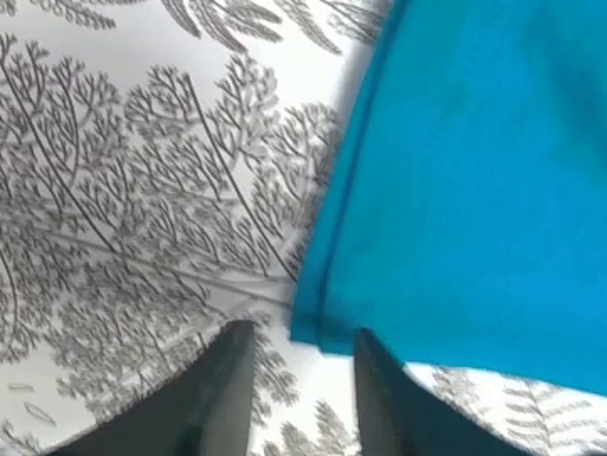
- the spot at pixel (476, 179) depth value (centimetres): 14.5
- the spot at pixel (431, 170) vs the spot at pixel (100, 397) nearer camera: spot at pixel (431, 170)
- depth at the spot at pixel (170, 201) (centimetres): 14.5
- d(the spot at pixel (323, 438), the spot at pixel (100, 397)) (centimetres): 6.1
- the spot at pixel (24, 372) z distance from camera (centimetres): 16.4
